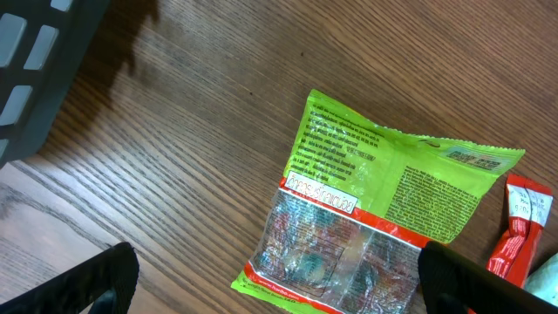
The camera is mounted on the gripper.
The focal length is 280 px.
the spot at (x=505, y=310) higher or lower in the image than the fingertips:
lower
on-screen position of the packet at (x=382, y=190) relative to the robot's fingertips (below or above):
above
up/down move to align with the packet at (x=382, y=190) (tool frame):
down 3 centimeters
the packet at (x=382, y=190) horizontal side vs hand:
right
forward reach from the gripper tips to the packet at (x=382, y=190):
9 centimeters
